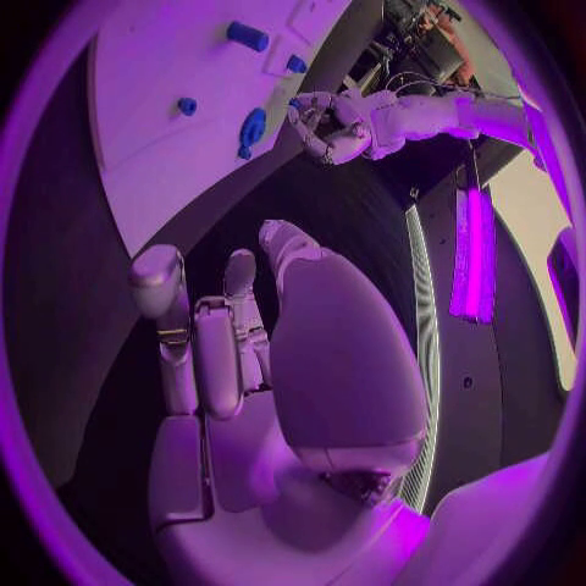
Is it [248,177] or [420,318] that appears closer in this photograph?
[248,177]

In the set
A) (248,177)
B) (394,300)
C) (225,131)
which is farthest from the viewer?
(394,300)

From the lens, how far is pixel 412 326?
4.823 feet

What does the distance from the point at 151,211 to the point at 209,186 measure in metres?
0.117

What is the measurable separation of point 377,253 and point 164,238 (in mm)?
1638

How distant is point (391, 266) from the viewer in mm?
1519

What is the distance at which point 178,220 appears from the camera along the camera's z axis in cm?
22.4

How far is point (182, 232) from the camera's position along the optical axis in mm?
255

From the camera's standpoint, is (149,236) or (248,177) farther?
(248,177)

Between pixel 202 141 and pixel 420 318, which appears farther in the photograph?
pixel 420 318

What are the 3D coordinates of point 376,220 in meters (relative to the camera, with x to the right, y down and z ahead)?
(0.983, -0.644, 1.635)

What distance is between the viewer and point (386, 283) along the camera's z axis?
138.5 centimetres

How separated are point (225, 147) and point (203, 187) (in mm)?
64

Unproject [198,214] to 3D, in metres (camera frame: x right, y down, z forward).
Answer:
(-0.173, -0.119, 0.274)

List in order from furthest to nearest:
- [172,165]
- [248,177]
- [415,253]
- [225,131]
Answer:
[415,253], [248,177], [225,131], [172,165]

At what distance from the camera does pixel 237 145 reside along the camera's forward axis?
23.9cm

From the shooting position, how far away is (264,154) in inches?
14.92

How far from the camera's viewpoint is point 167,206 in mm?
178

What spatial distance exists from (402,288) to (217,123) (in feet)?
6.251

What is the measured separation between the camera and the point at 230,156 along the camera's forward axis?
0.243 metres

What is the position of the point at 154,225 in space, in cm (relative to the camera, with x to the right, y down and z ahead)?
(-18.1, -7.2, 17.1)

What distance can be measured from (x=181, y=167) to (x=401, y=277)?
198.0cm

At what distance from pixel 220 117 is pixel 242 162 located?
141 millimetres
